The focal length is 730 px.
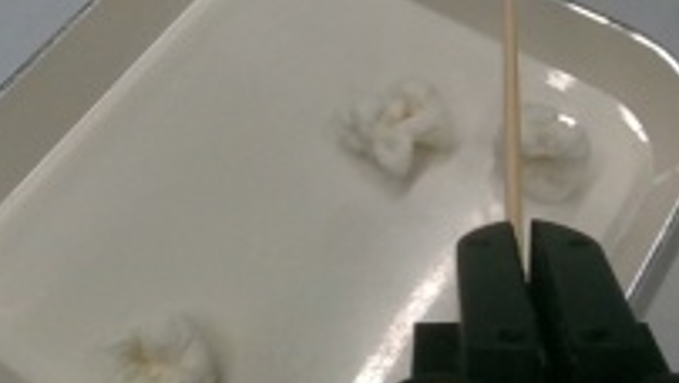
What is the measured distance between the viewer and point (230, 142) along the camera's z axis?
19.3 cm

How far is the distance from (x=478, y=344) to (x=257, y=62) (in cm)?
14.2

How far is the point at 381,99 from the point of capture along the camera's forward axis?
17.6 cm

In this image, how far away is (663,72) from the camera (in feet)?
0.55

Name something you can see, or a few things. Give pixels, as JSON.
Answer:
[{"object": "thin wooden skewer", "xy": [509, 55]}]

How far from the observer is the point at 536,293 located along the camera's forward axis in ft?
0.30

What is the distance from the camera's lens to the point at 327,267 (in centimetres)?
17.3

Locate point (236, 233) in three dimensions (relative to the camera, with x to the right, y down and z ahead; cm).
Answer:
(-2.4, 1.0, 18.1)

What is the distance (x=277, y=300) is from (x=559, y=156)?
7.2cm

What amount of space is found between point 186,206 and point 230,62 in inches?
1.70

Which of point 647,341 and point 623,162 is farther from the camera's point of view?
point 623,162

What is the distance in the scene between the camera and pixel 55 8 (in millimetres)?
225

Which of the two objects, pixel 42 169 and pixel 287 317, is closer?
pixel 287 317

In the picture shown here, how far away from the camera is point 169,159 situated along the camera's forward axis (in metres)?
0.19

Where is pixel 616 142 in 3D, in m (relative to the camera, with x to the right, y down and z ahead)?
(0.069, -0.012, 0.175)

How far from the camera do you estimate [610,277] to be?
0.277 ft

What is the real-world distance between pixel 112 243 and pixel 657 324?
0.426 ft

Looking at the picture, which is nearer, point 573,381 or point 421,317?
point 573,381
